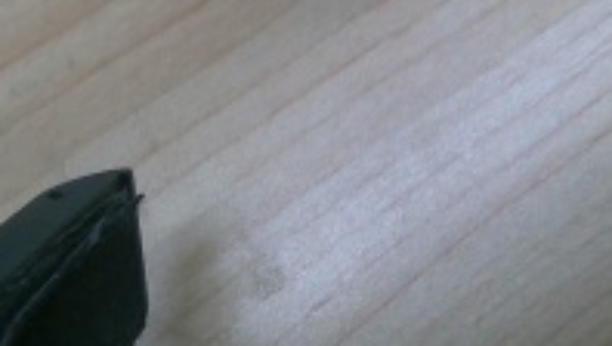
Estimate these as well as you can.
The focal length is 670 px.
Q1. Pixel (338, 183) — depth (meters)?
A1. The camera is 0.117 m from pixel (338, 183).

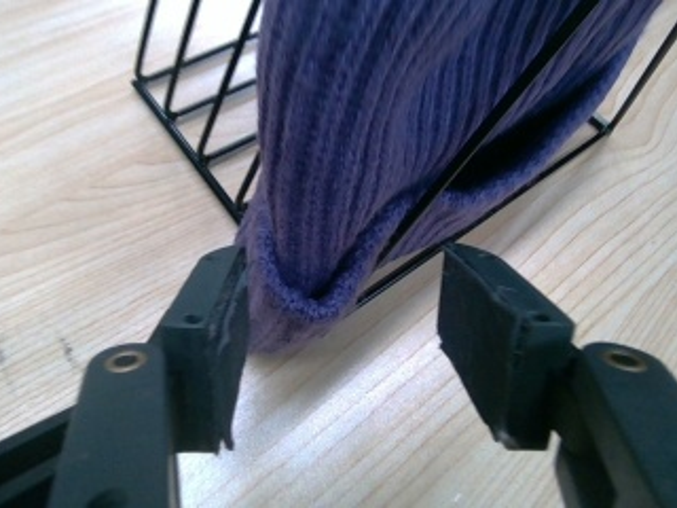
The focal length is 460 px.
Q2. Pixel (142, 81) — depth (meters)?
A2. The camera is 0.223 m from pixel (142, 81).

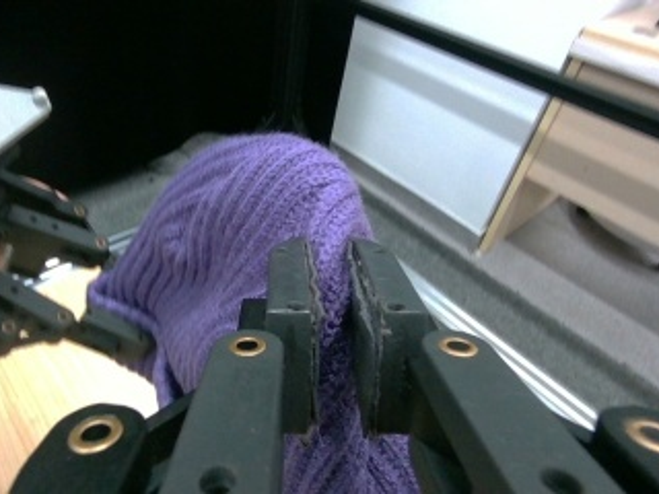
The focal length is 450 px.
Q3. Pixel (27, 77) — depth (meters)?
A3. The camera is 1.181 m from pixel (27, 77).

